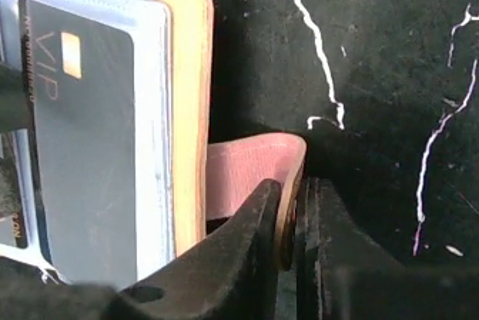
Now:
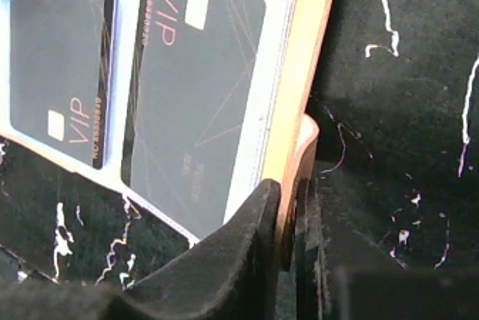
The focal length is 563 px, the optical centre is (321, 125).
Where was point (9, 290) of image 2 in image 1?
on the gripper
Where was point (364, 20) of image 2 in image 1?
[304, 90]
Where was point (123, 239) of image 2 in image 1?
hidden
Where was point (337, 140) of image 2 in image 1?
hidden
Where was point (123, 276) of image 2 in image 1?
out of view
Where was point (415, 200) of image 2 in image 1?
hidden
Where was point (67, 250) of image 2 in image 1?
out of view
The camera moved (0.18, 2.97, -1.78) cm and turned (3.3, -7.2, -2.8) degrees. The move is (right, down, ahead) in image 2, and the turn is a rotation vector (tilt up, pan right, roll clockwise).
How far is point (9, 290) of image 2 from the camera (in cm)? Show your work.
Same point in image 1: it moves with the camera, so can't triangulate
Depth by eye ≈ 3.4 cm
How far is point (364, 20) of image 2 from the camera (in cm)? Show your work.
Same point in image 1: (304, 90)
Lens distortion: small
Corrected for the turn = (304, 90) rotated by (-3.3, 7.2, 2.8) degrees = (376, 123)
Disparity in y = 123 - 20 = 103 px
Pixels from centre = 123 - 125 = -2 px
Depth = (focal length × move down - pixels from centre × move ahead) / disparity = (563 × 2.97 - (-2) × (-1.78)) / 103 = (1672.11 - 3.56) / 103 = 1668.55 / 103 = 16.2 cm
